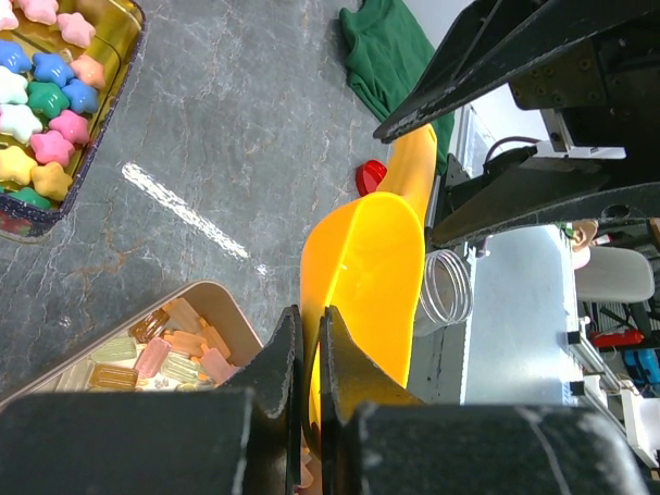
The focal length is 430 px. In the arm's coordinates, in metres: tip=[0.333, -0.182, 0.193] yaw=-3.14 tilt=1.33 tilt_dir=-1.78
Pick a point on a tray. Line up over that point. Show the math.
Tray: pixel (117, 21)
Spot straight below the gripper: (136, 367)
Gap right in the image ≈ -0.061 m
Gap up in the image ≈ 0.229 m
Image right, in the arm's axes = (cos(yaw), sin(yaw)) = (cos(-3.14), sin(-3.14)) = (-1.000, -0.002)
Image up, in the arm's axes = (-sin(yaw), cos(yaw)) = (0.002, -1.000)
Move = gap right · image right + gap up · image up = -0.061 · (-1.000, -0.002) + 0.229 · (0.002, -1.000) = (0.061, -0.229) m
Goal = tip + move = (0.333, -0.182) + (0.061, -0.229) = (0.394, -0.411) m
Distance to move = √(0.061² + (-0.229)²) = 0.237 m
Already lined up (within 0.02 m)? 0.237 ≥ 0.02, so no
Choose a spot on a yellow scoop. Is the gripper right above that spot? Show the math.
Yellow scoop: pixel (361, 265)
Spot straight below the gripper: (136, 367)
Gap right in the image ≈ 0.045 m
Gap up in the image ≈ 0.035 m
Image right, in the arm's axes = (cos(yaw), sin(yaw)) = (cos(-3.14), sin(-3.14)) = (-1.000, -0.002)
Image up, in the arm's axes = (-sin(yaw), cos(yaw)) = (0.002, -1.000)
Move = gap right · image right + gap up · image up = 0.045 · (-1.000, -0.002) + 0.035 · (0.002, -1.000) = (-0.045, -0.035) m
Goal = tip + move = (0.333, -0.182) + (-0.045, -0.035) = (0.288, -0.217) m
Distance to move = √((-0.045)² + (-0.035)²) = 0.057 m
Lined up (within 0.02 m)? 0.057 ≥ 0.02, so no
